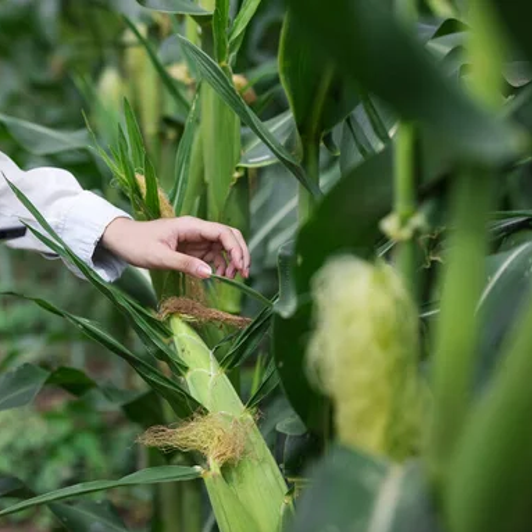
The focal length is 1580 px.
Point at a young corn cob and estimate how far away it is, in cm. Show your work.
Position in the image: (368, 356)
Endpoints: (347, 256), (391, 459)
Span in pixels = sqrt((391 - 347)^2 + (459 - 256)^2) = 208 px
Physical span ≈ 14.1 cm
Distance from the camera = focal length * physical span / span in pixels = 1580 * 14.1 / 208 = 107.1 cm
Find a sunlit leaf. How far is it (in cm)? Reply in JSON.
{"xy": [100, 486], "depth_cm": 148.8}
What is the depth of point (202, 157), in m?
1.77
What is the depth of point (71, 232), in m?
1.64
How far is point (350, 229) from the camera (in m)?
1.17
